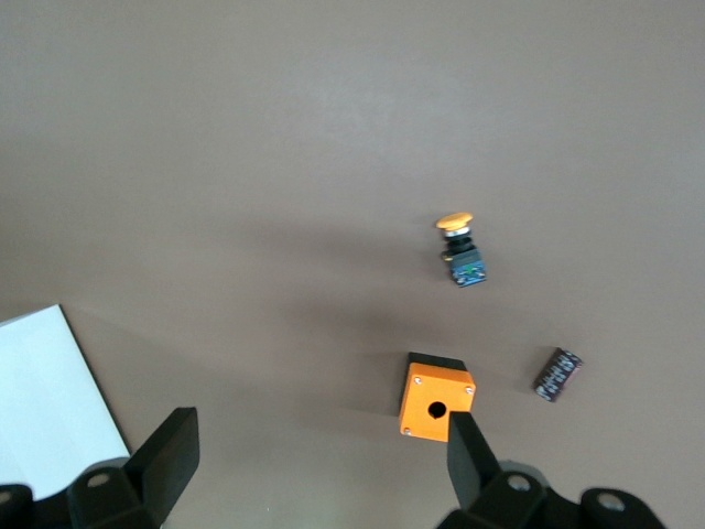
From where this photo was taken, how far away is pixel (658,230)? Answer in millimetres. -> 490 millimetres
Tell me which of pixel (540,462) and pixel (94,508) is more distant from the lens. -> pixel (540,462)
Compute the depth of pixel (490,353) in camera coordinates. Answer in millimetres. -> 534 millimetres
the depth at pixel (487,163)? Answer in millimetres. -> 483 millimetres
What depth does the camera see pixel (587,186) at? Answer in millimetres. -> 483 millimetres
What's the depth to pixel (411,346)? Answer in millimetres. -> 537 millimetres
